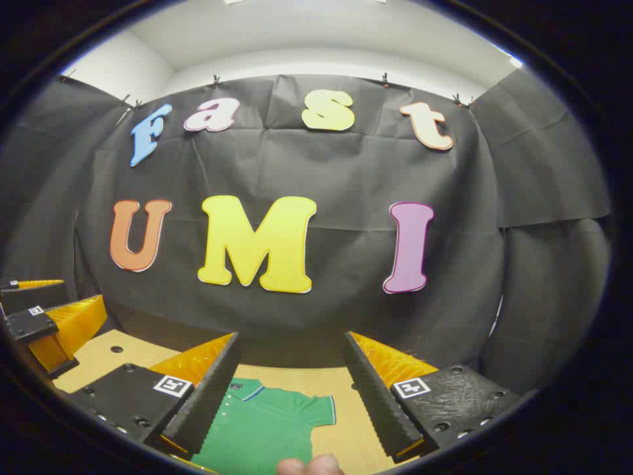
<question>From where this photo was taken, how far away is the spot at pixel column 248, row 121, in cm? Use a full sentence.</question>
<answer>The camera is separated from the spot at pixel column 248, row 121 by 66.0 cm.</answer>
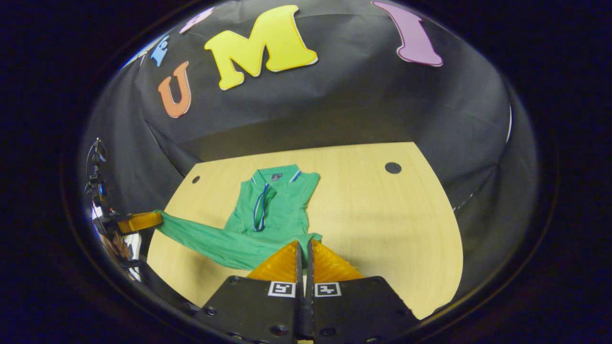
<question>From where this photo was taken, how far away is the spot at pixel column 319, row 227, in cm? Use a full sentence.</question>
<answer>The camera is separated from the spot at pixel column 319, row 227 by 34.4 cm.</answer>
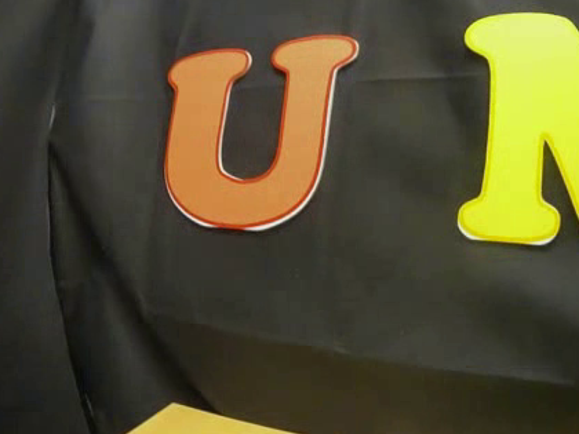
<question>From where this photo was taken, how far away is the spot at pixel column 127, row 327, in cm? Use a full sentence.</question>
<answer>The camera is separated from the spot at pixel column 127, row 327 by 67.5 cm.</answer>
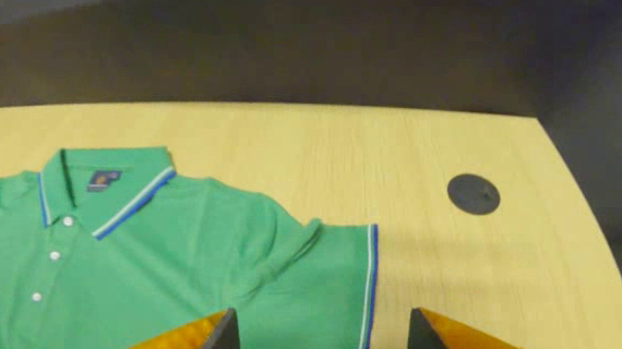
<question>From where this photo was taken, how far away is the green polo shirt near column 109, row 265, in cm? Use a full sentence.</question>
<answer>The camera is separated from the green polo shirt near column 109, row 265 by 25.0 cm.</answer>
